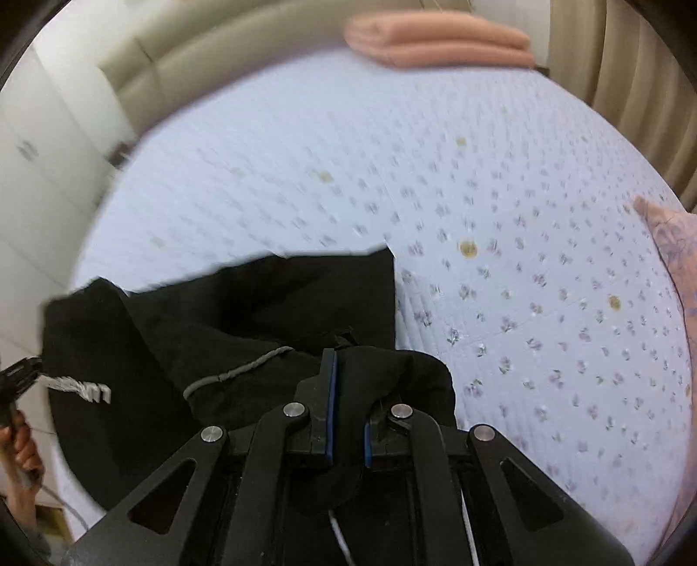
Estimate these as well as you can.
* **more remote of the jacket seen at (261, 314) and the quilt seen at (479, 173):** the quilt
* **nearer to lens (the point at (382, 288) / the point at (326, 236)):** the point at (382, 288)
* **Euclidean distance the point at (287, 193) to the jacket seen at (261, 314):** 200 mm
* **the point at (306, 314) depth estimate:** 234 mm
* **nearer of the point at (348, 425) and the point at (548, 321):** the point at (348, 425)
